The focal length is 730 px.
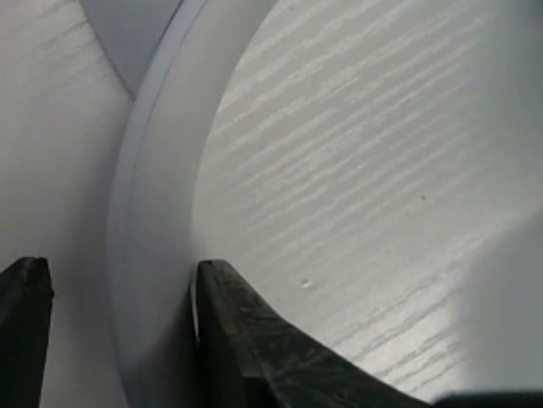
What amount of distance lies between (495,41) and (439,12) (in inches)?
0.52

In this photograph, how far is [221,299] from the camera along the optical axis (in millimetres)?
119

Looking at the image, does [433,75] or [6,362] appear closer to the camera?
[6,362]

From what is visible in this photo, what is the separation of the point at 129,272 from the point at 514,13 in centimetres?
9.4

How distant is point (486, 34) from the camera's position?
156 mm

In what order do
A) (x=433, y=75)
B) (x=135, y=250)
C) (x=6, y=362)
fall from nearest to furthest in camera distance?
1. (x=6, y=362)
2. (x=135, y=250)
3. (x=433, y=75)

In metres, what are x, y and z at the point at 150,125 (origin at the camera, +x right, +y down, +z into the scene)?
(-0.021, -0.013, 0.123)

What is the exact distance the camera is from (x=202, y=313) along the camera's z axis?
0.439 ft

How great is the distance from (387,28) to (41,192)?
0.08 meters

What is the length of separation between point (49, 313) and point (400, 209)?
0.247 feet

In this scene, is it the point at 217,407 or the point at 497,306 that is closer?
the point at 217,407

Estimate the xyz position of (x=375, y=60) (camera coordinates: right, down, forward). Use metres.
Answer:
(0.020, -0.029, 0.152)

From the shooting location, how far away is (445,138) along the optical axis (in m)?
0.16

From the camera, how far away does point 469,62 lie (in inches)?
6.14

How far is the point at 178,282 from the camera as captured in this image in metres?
0.13

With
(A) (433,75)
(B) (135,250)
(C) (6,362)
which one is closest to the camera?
(C) (6,362)

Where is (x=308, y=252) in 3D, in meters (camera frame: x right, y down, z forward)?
(0.007, 0.010, 0.155)

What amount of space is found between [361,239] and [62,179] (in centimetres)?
6.3

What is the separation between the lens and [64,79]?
13.9 cm

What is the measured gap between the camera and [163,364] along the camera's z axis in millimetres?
133

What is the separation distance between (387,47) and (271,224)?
1.67 inches

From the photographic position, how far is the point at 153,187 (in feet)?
0.42
